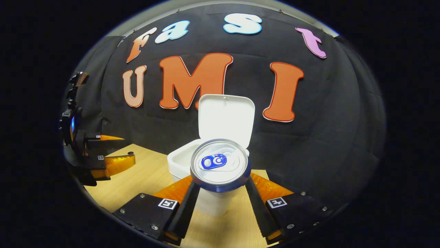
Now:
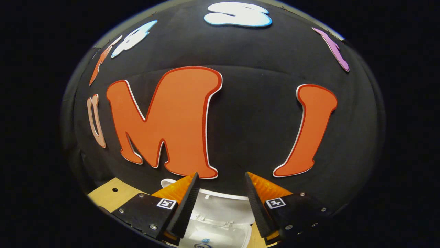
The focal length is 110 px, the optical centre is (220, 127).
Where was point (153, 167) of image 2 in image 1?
[185, 108]
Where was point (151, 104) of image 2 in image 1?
[196, 68]
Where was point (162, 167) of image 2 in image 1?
[192, 107]
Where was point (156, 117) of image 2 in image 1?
[197, 75]
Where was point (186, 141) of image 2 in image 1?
[213, 86]
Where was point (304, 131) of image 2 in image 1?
[276, 85]
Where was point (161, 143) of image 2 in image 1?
[198, 88]
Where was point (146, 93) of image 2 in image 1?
[193, 63]
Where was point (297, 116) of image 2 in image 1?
[270, 77]
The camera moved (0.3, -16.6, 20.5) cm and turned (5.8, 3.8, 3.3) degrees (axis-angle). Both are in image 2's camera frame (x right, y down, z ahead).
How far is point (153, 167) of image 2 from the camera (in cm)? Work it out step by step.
Match in image 1: (185, 108)
Lens distortion: too large to triangulate
Depth ≈ 24.6 cm
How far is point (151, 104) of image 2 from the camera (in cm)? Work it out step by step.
Match in image 1: (196, 68)
Lens distortion: too large to triangulate
Depth ≈ 18.4 cm
